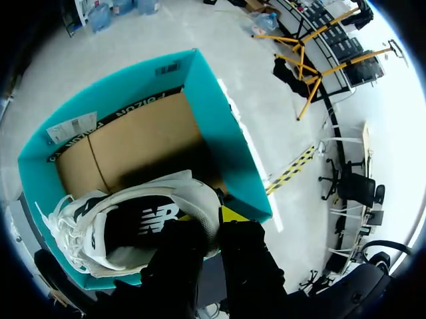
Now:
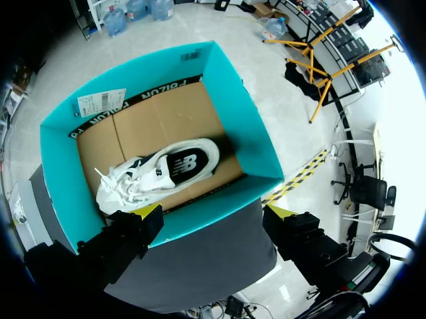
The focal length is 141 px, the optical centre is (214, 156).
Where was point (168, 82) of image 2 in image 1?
[143, 97]
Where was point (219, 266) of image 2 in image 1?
[210, 277]
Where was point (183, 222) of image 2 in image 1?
hidden
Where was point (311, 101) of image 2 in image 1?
[299, 98]
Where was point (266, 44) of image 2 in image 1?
[255, 39]
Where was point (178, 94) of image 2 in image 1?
[157, 107]
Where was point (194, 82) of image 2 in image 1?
[175, 93]
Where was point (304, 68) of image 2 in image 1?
[293, 65]
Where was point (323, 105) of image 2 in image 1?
[311, 102]
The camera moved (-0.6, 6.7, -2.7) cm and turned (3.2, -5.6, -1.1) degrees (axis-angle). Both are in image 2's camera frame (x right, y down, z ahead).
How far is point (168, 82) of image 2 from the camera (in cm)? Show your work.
Same point in image 1: (143, 97)
Lens distortion: too large to triangulate
Depth: about 28.3 cm
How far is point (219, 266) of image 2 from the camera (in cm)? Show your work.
Same point in image 1: (210, 277)
Lens distortion: too large to triangulate
Depth: about 32.1 cm
